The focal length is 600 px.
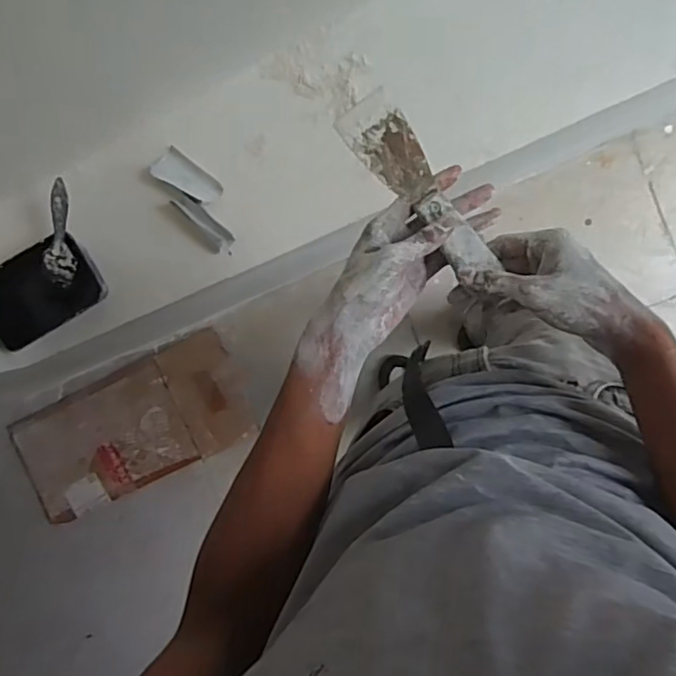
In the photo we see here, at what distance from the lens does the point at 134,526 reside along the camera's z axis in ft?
5.258

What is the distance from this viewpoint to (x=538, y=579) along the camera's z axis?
28.3cm

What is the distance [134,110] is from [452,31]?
18.73 inches

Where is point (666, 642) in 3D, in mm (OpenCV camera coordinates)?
(118, 109, 221)

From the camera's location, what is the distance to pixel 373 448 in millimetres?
501

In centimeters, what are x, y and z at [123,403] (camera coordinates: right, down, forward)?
(-54.8, 16.7, 153.0)

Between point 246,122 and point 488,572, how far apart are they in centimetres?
75.1

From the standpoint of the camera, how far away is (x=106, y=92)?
0.838 metres

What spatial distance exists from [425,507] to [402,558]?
0.230 feet

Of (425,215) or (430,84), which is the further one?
(430,84)

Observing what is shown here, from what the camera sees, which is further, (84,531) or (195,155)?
(84,531)

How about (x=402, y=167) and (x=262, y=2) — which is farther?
(x=262, y=2)

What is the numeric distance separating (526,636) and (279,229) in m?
0.732

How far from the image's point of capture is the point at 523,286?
1.455 feet

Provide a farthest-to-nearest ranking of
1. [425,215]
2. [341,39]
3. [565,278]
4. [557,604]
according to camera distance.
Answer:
[341,39], [425,215], [565,278], [557,604]

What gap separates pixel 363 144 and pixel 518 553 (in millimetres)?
327

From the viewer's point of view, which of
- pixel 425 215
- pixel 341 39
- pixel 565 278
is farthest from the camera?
pixel 341 39

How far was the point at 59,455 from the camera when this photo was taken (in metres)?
1.567

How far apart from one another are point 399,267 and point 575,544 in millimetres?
222

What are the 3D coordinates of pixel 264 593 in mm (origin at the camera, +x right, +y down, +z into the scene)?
(-49, 171, 407)

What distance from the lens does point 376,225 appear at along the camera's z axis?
481 mm

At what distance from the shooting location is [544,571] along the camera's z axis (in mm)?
295

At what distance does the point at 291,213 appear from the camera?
2.909 feet
